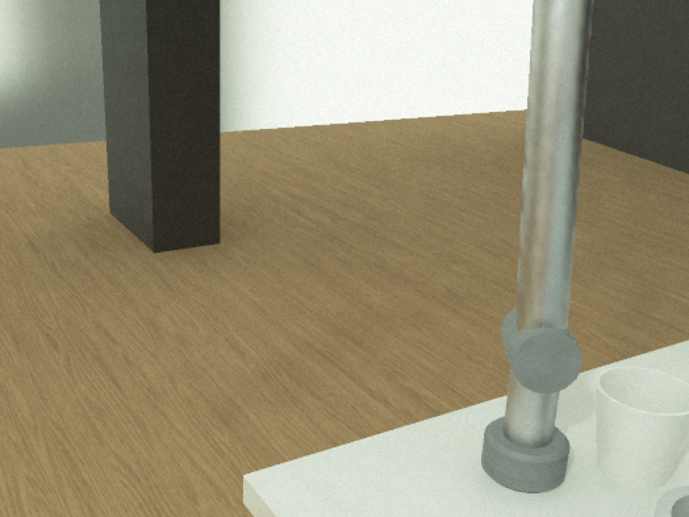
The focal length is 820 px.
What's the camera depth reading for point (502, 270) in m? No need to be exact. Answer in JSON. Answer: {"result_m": 2.9}
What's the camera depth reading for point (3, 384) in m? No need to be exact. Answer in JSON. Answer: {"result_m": 2.0}
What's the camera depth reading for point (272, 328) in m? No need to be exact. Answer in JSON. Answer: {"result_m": 2.4}
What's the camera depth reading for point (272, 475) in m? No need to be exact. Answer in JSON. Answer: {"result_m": 0.7}
